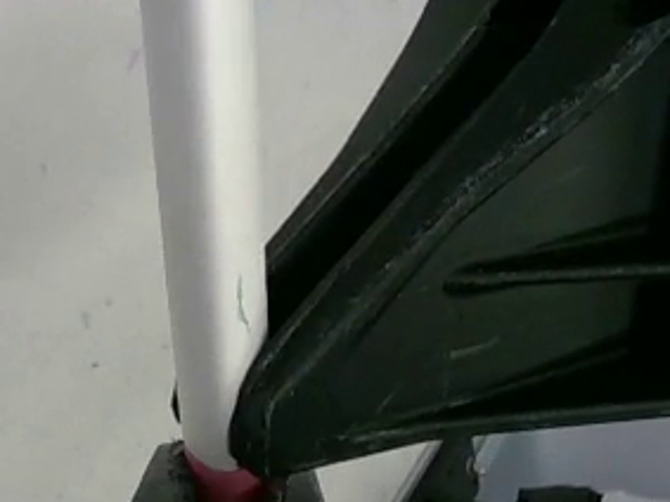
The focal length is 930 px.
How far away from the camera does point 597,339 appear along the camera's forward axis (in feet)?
0.472

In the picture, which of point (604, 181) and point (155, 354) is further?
point (155, 354)

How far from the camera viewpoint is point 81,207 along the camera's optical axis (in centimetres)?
37.9

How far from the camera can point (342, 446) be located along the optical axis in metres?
0.122

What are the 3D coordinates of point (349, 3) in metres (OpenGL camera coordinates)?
(0.008, 0.151, -0.574)

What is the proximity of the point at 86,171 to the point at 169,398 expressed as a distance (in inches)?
4.57

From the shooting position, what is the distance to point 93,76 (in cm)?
38.3

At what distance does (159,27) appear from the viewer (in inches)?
4.01

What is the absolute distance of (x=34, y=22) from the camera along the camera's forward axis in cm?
35.6

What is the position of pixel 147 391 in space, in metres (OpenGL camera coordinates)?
(-0.086, -0.064, -0.417)

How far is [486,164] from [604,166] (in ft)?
0.080

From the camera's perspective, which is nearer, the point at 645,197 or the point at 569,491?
the point at 645,197

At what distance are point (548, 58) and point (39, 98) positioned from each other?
27.7 centimetres

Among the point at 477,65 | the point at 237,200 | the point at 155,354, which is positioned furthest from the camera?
the point at 155,354

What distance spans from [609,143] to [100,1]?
0.301 m

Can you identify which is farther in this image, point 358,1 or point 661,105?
point 358,1

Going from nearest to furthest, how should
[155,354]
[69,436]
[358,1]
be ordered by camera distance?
1. [69,436]
2. [155,354]
3. [358,1]

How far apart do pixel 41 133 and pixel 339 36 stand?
9.94 inches

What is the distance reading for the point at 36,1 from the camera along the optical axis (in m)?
0.357

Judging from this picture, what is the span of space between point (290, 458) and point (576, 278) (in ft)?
0.158

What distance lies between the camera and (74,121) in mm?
374

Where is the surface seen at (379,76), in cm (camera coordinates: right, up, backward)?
(2.9, 11.3, -61.3)

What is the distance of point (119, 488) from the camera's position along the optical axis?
0.401m
